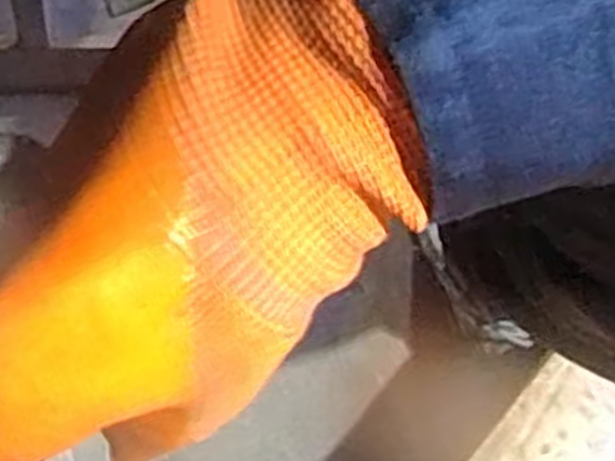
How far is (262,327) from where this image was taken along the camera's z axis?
0.176 meters

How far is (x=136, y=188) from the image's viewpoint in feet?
0.523

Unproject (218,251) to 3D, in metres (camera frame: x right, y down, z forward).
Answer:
(-0.015, 0.004, 0.161)

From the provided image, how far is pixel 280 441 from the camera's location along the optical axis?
2.055ft

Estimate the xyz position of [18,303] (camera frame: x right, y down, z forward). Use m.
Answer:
(-0.047, 0.012, 0.159)

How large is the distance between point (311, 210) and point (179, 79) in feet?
0.103

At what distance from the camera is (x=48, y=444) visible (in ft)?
0.560

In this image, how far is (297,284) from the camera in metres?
0.173

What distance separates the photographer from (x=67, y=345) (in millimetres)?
159

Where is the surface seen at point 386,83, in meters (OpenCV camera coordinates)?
(0.012, -0.023, 0.156)

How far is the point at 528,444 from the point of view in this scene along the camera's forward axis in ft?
1.713

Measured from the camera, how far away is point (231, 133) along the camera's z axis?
16.1cm

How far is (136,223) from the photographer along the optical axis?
158 mm
